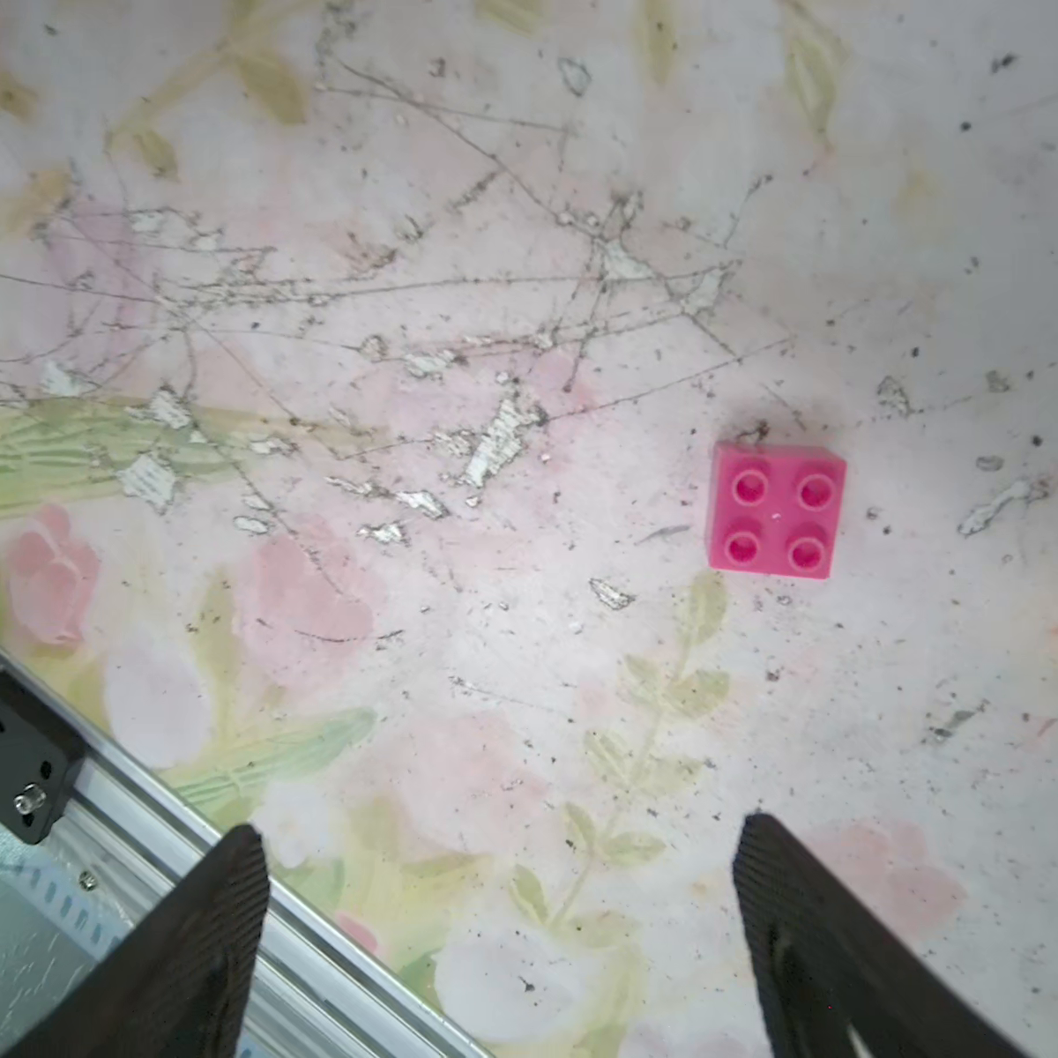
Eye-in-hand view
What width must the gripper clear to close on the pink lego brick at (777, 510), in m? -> 0.034 metres.
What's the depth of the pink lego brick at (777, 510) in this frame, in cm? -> 16.2 centimetres.
